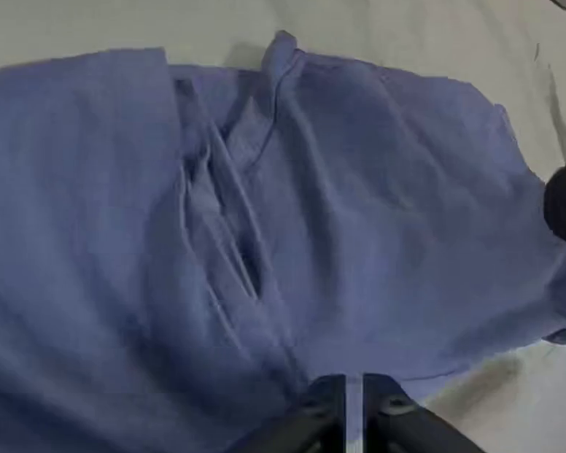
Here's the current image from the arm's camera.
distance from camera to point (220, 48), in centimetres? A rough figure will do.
approx. 19 centimetres

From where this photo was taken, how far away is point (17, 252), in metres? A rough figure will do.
approx. 0.10 metres

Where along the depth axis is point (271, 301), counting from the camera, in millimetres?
approx. 136 millimetres

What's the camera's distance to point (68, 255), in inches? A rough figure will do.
approx. 4 inches

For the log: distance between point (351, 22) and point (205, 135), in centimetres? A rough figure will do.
approx. 15 centimetres

